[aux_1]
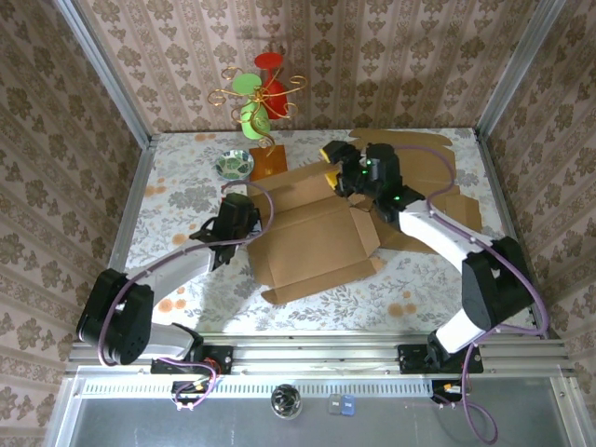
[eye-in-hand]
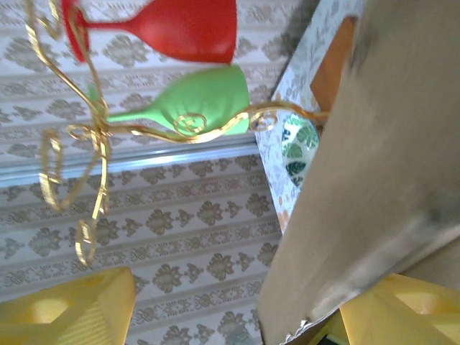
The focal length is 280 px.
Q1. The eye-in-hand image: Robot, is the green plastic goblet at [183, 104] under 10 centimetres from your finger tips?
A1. No.

